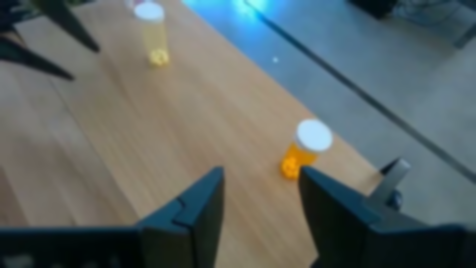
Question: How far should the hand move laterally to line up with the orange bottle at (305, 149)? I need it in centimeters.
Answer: right 3.3

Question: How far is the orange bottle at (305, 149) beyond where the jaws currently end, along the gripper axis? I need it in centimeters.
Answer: 6.1

